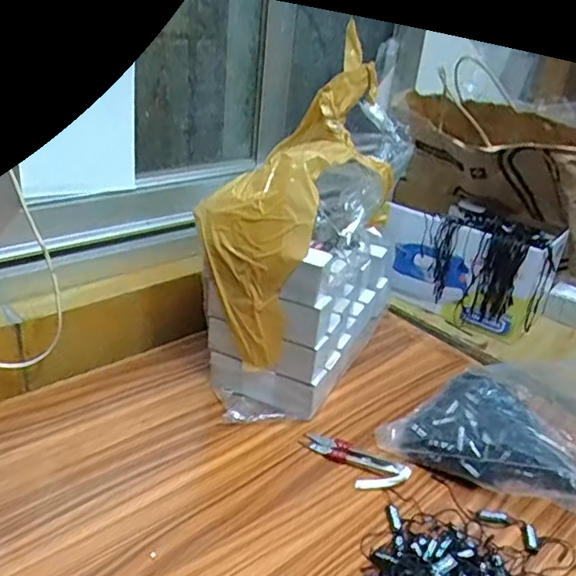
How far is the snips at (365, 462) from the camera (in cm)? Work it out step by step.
Edge pixels: (302, 442), (405, 481)
Physical size ≈ 10.5 cm
Size in the image = √((405 - 302)² + (481 - 442)²) = 110 px
Focal length ≈ 590 px
Distance from the camera = focal length · physical size / size in the image = 590 · 10.5 / 110 = 56.3 cm
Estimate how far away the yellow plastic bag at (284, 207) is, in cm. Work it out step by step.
Edge pixels: (352, 20), (249, 368)
Physical size ≈ 37.0 cm
Size in the image = √((352 - 249)² + (368 - 20)²) = 363 px
Distance from the camera = focal length · physical size / size in the image = 590 · 37.0 / 363 = 60.1 cm
